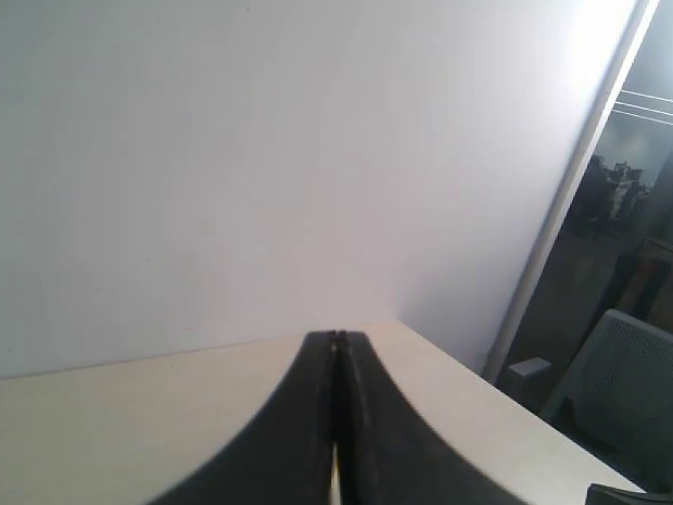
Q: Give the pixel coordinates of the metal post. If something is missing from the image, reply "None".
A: (566, 198)
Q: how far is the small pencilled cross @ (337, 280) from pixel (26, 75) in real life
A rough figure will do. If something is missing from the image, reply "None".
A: None
